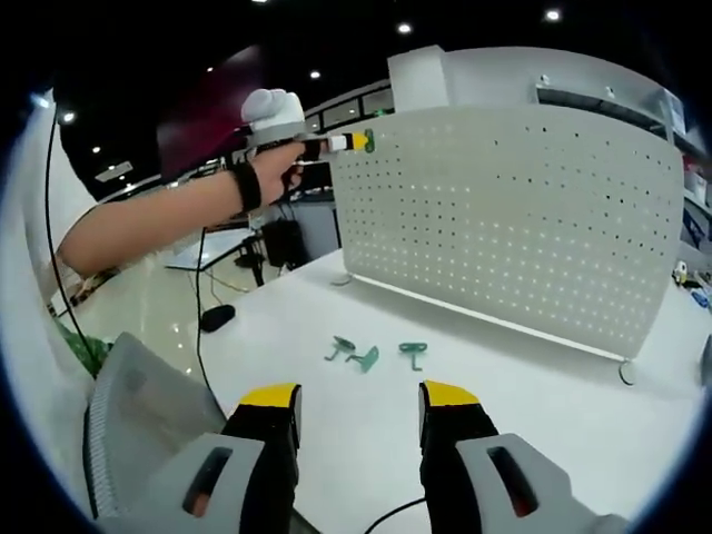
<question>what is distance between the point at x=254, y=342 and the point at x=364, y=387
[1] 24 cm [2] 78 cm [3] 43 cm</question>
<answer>1</answer>
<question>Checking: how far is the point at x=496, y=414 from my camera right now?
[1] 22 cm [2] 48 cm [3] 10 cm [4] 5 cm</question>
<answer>1</answer>
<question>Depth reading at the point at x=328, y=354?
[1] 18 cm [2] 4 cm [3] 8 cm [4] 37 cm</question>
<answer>4</answer>
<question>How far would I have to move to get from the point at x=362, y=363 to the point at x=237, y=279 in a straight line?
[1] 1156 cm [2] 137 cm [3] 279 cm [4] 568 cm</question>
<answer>3</answer>
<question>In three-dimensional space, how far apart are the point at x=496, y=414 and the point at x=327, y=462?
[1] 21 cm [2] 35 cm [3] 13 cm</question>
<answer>1</answer>
